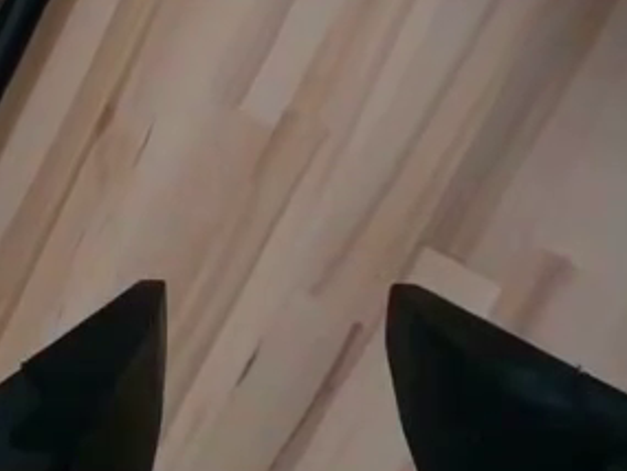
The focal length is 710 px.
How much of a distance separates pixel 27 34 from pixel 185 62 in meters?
0.10

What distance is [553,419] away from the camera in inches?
2.74

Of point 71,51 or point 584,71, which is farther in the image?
point 71,51

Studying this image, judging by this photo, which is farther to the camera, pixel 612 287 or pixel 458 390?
pixel 612 287

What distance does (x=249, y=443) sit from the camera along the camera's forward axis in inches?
15.12

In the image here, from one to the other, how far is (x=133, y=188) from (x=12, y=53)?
0.11 m

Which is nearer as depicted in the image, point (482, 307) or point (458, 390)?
point (458, 390)

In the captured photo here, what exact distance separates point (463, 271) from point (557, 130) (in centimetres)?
8.2

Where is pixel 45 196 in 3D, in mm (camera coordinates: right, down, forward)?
(-155, -22, 397)

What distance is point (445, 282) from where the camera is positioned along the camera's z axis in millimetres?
369

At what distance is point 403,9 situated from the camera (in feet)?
1.21

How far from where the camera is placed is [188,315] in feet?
1.27

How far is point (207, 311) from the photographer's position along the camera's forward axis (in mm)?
386

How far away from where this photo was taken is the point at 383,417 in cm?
37.4

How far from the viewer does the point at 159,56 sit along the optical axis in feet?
1.26

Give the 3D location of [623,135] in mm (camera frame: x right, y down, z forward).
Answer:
(146, -48, 356)

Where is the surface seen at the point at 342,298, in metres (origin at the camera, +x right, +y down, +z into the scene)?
(0.014, 0.032, 0.376)

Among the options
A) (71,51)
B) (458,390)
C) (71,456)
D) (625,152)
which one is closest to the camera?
(71,456)

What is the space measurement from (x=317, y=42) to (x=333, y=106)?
0.115 feet

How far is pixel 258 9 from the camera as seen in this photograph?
378 millimetres

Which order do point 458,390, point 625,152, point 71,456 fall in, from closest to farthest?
point 71,456 → point 458,390 → point 625,152

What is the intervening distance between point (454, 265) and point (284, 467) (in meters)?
0.14

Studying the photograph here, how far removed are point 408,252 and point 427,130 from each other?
62mm
